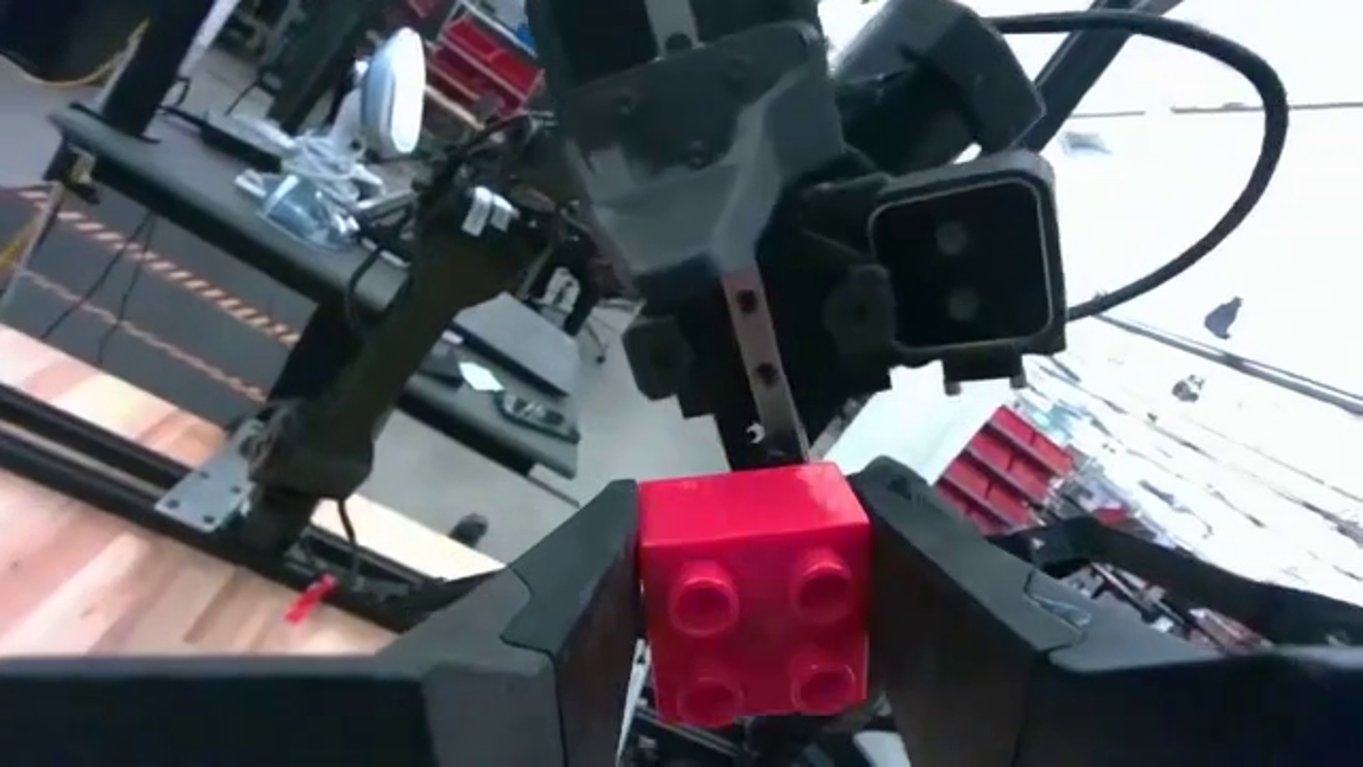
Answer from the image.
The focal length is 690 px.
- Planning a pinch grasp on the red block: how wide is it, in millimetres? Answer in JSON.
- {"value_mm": 31}
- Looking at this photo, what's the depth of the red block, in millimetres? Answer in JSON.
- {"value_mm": 94}
